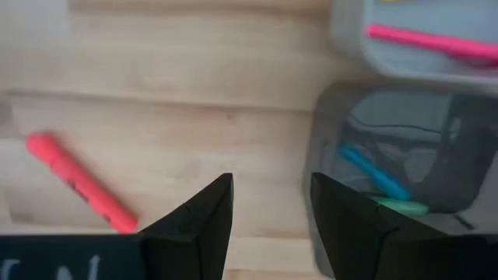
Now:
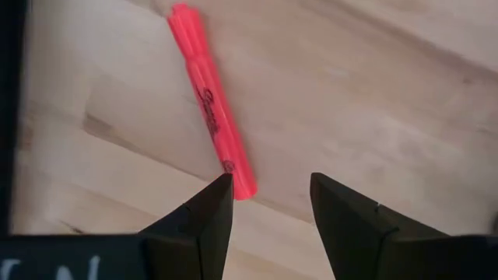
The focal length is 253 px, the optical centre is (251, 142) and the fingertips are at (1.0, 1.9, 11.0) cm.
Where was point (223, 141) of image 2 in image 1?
[96, 205]
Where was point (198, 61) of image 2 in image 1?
[58, 163]
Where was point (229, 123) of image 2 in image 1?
[97, 191]
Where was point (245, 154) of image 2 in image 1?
[120, 205]
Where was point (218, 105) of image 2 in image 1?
[83, 184]
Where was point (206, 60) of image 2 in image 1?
[63, 160]
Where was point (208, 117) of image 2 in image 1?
[79, 193]
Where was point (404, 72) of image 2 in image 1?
[189, 124]
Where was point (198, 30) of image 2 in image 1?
[50, 144]
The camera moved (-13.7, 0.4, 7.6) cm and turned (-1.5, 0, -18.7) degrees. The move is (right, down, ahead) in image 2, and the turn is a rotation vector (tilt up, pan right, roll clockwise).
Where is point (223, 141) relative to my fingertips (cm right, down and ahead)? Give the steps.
Match in image 1: (96, 205)
Lens distortion: small
Without the rotation = (96, 205) rotated by (1.5, 0, 18.7) degrees = (86, 145)
Parallax in x = 86 − 223 = -137 px
Pixels from centre = 86 − 251 = -165 px
Depth = (focal length × move right − pixels from centre × move ahead) ÷ parallax = (253 × (-13.7) − (-165) × 7.6) ÷ (-137) = (-3466.1 − (-1254)) ÷ (-137) = -2212.1 ÷ (-137) = 16.1 cm
Right of the camera = (x − centre x) × depth ÷ focal length = (223 − 251) × 16.1 ÷ 253 = -1.8 cm
Down from the camera = (y − centre y) × depth ÷ focal length = (141 − 142) × 16.1 ÷ 253 = -0.1 cm
From the fingertips = (right, down, depth) − fingertips = (-1.8, -0.1, 16.1) − (1.0, 1.9, 11.0) = (-2.8, -2.0, 5.1) cm
Would closing now pinch that exact spot? no
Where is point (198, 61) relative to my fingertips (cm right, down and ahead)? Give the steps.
Match in image 1: (58, 163)
Lens distortion: small
Without the rotation = (58, 163) rotated by (1.5, 0, 18.7) degrees = (62, 93)
Parallax in x = 62 − 198 = -136 px
Pixels from centre = 62 − 251 = -189 px
Depth = (focal length × move right − pixels from centre × move ahead) ÷ parallax = (253 × (-13.7) − (-189) × 7.6) ÷ (-136) = (-3466.1 − (-1436.4)) ÷ (-136) = -2029.7 ÷ (-136) = 14.9 cm
Right of the camera = (x − centre x) × depth ÷ focal length = (198 − 251) × 14.9 ÷ 253 = -3.1 cm
Down from the camera = (y − centre y) × depth ÷ focal length = (61 − 142) × 14.9 ÷ 253 = -4.8 cm
From the fingertips = (right, down, depth) − fingertips = (-3.1, -4.8, 14.9) − (1.0, 1.9, 11.0) = (-4.1, -6.7, 3.9) cm
Would closing now pinch that exact spot? no
